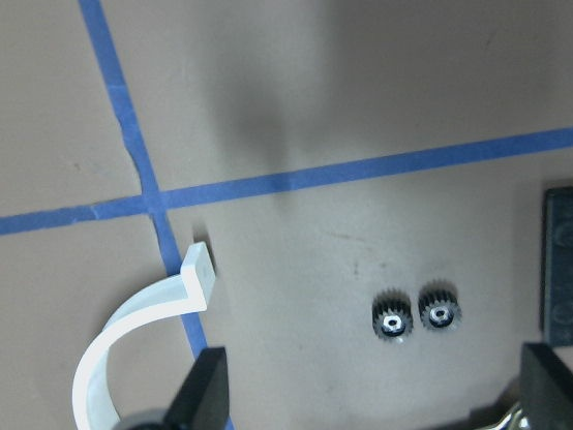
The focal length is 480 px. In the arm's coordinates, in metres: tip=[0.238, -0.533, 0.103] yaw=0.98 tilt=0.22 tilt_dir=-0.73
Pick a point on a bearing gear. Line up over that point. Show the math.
Bearing gear: pixel (440, 310)
Going straight down, the gripper lands at: (362, 230)
Error right in the picture ~ 0.044 m
Error up in the picture ~ -0.045 m
Picture right, in the arm's axes = (cos(yaw), sin(yaw)) = (cos(0.98), sin(0.98)) = (0.557, 0.830)
Picture up, in the arm's axes = (-sin(yaw), cos(yaw)) = (-0.830, 0.557)
Move = error right * picture right + error up * picture up = 0.044 * (0.557, 0.830) + (-0.045) * (-0.830, 0.557) = (0.062, 0.011) m
Target = tip + move = (0.238, -0.533) + (0.062, 0.011) = (0.300, -0.522) m
Distance to move = sqrt(0.062**2 + 0.011**2) = 0.063 m
Lined up before the move (within 0.02 m)? 0.063 >= 0.02, so no
